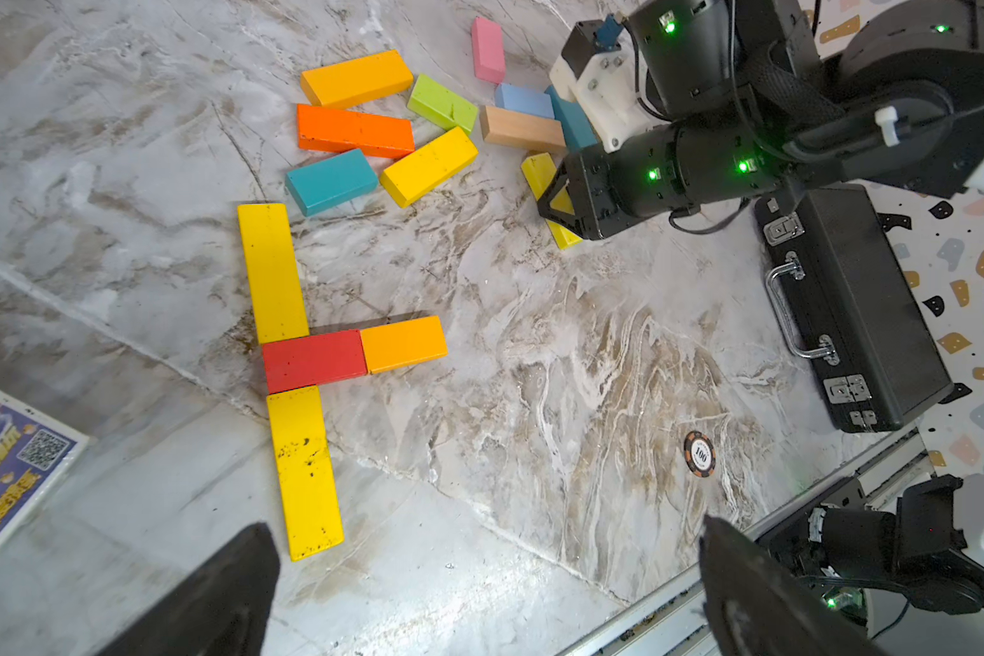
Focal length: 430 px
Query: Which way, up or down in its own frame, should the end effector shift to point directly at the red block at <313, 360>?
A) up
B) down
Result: B) down
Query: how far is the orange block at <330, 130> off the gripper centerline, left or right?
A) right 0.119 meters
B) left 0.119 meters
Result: B) left 0.119 meters
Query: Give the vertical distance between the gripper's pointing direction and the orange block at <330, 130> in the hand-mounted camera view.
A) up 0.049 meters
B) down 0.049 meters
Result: A) up 0.049 meters
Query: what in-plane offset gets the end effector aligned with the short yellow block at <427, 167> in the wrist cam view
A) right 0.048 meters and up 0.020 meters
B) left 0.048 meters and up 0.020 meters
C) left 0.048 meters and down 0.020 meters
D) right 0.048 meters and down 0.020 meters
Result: B) left 0.048 meters and up 0.020 meters
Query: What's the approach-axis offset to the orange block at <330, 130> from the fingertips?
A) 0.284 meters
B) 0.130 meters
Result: A) 0.284 meters
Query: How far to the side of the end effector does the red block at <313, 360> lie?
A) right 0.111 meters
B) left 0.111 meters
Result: B) left 0.111 meters
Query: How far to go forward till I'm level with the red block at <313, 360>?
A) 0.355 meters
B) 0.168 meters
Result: B) 0.168 meters
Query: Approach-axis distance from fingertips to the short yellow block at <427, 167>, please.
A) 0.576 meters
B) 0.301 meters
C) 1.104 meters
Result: B) 0.301 meters
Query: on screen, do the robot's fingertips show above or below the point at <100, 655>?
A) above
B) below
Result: A) above
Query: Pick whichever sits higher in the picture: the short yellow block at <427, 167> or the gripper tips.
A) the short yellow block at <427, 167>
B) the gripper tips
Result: A) the short yellow block at <427, 167>
